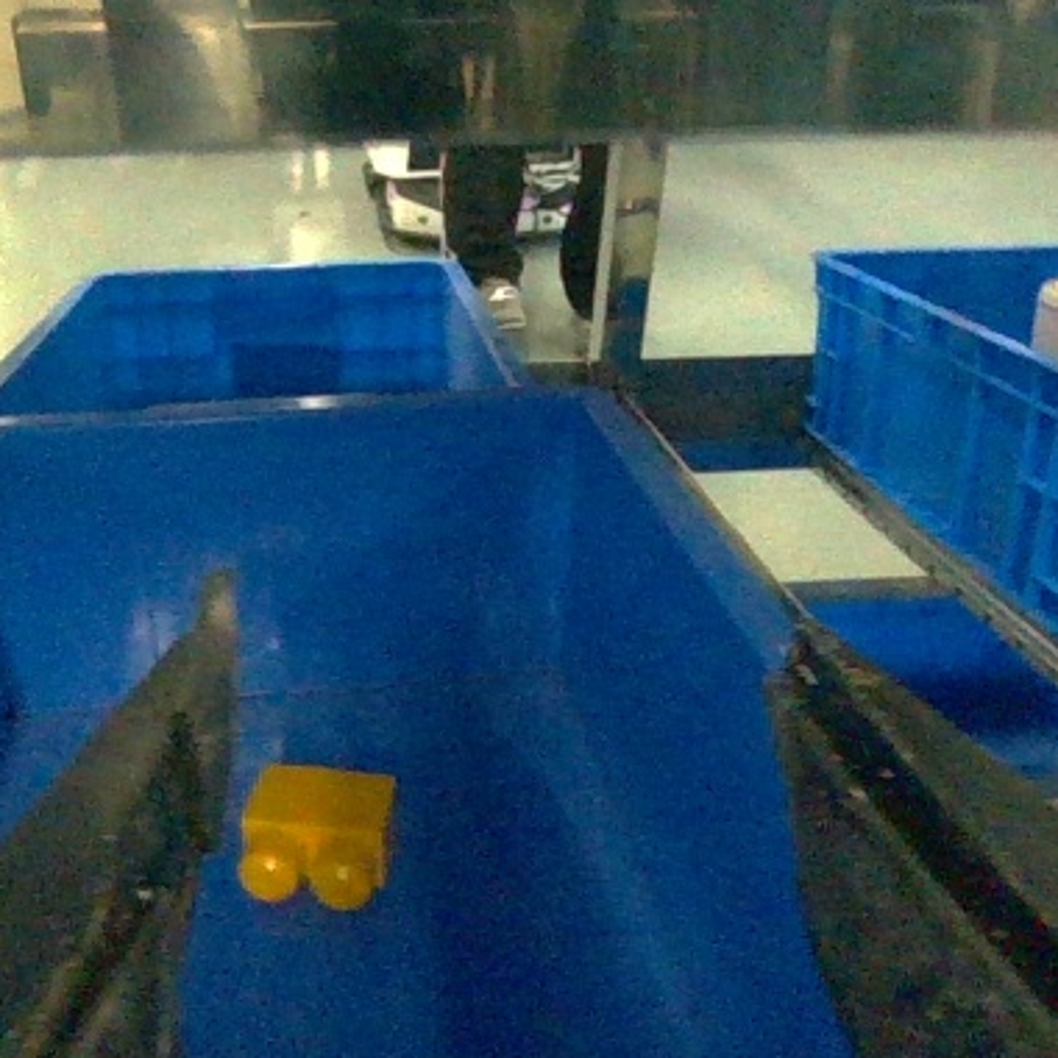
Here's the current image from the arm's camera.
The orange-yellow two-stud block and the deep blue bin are 8.1 inches apart.
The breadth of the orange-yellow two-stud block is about 2.6 inches.
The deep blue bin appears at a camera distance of 17.5 inches.
